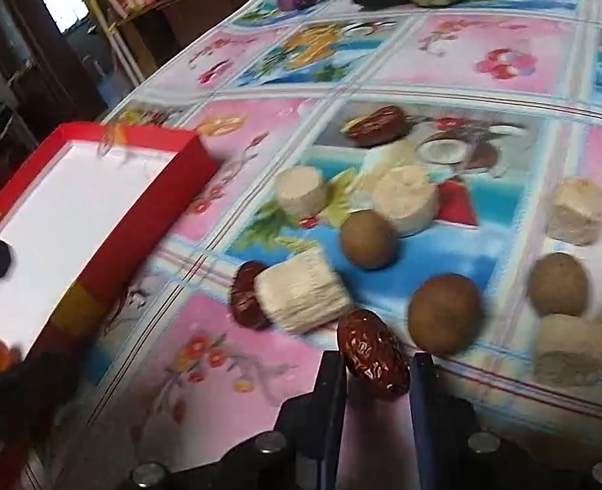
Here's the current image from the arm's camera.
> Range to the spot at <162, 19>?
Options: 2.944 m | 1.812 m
1.812 m
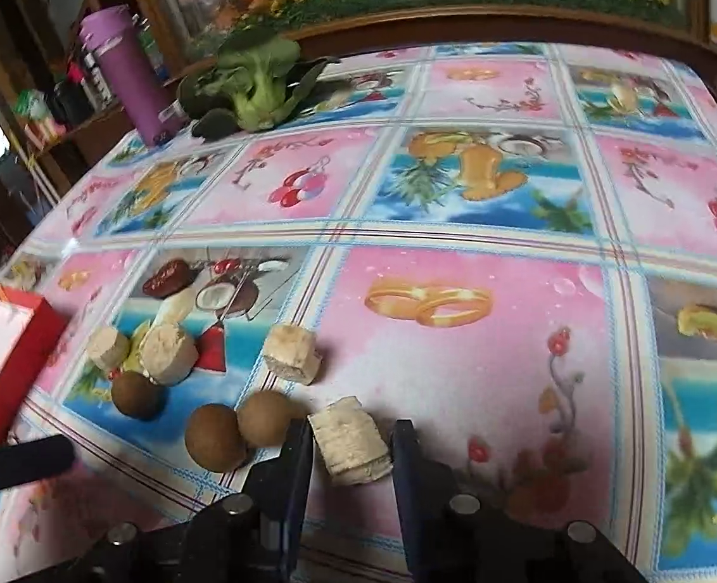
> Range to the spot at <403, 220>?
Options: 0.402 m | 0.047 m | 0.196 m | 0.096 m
0.196 m
